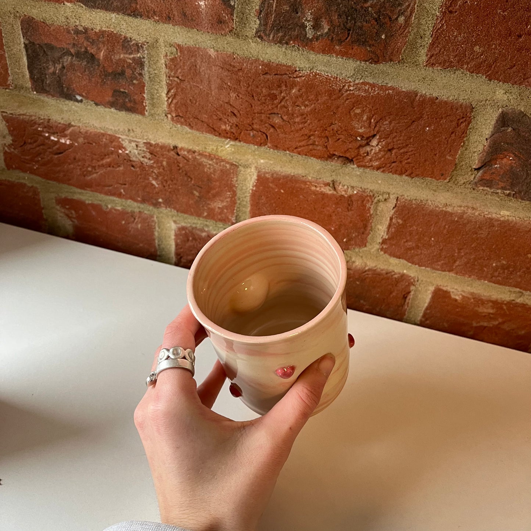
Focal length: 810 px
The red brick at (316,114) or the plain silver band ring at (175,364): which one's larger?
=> red brick
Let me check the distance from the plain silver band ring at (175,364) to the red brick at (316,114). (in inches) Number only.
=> 6.8
